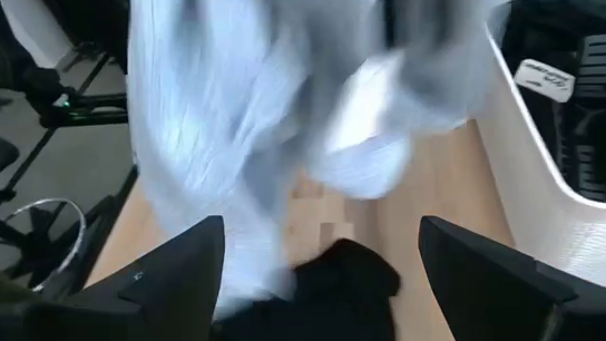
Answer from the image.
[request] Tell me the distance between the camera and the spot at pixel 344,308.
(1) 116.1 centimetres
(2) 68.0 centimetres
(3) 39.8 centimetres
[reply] (3)
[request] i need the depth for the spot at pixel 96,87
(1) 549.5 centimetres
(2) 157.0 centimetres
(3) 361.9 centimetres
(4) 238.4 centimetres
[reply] (4)
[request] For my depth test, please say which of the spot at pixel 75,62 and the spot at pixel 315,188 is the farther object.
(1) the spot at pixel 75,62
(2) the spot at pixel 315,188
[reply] (1)
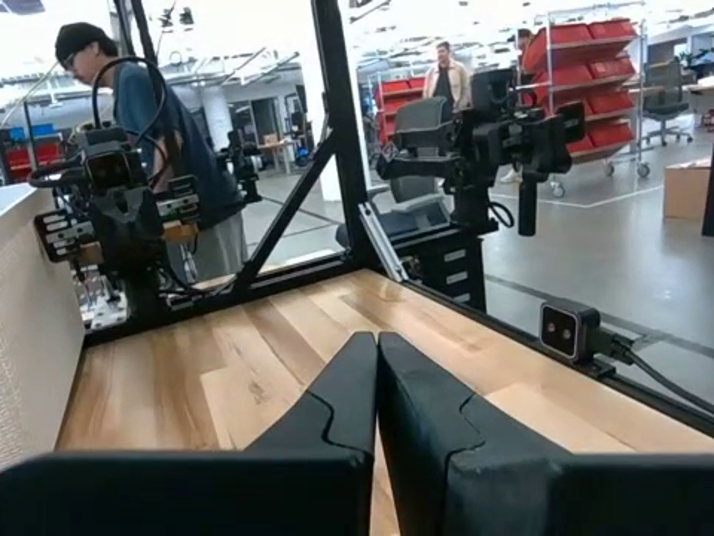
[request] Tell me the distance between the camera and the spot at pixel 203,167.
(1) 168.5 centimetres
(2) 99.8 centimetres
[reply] (1)
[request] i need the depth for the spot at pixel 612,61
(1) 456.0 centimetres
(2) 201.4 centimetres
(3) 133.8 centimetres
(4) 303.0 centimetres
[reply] (1)
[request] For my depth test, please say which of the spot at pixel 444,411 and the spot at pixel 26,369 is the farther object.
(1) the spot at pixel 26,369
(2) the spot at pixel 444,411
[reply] (1)
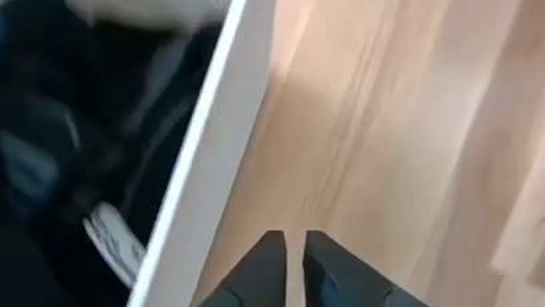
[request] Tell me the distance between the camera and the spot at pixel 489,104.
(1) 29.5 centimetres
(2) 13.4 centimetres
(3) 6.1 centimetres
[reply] (1)
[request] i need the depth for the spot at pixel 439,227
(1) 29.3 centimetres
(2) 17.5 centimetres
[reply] (1)
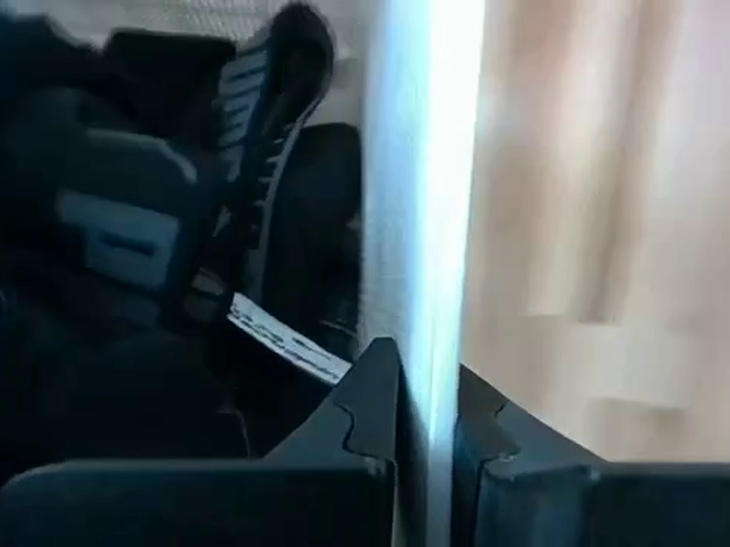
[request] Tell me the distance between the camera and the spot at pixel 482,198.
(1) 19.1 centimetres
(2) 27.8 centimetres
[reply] (2)
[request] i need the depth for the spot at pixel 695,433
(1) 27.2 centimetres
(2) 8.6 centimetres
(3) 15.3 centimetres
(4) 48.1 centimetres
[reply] (1)
